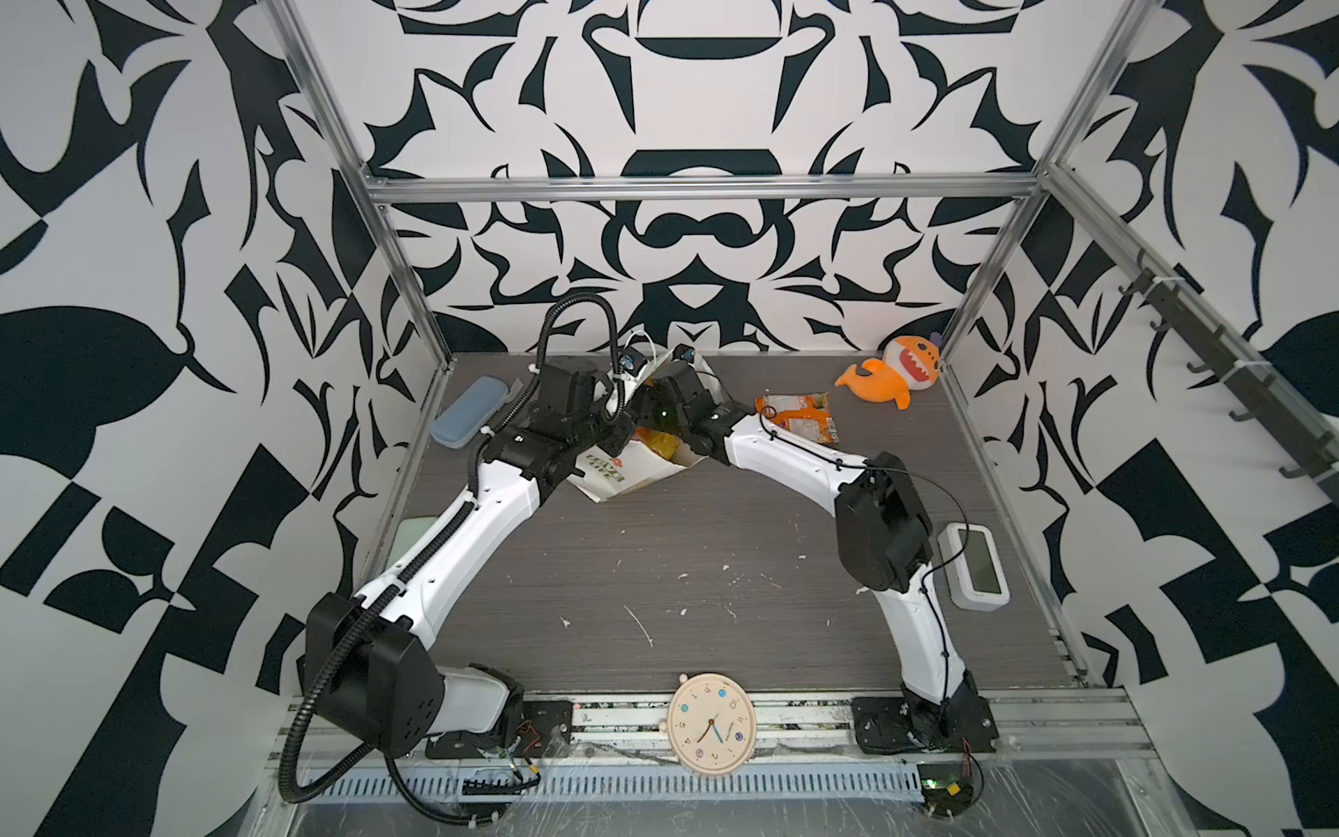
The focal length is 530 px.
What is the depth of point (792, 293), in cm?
116.6
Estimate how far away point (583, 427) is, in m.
0.653
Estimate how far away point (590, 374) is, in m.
0.612
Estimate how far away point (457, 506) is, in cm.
50.0
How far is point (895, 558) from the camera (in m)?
0.560
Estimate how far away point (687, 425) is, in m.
0.741
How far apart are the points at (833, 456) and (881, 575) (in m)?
0.135
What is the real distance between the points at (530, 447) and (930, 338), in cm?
96.2
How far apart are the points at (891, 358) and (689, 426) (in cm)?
62.6
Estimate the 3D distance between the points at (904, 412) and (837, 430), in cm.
17.3
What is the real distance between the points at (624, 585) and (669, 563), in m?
0.086
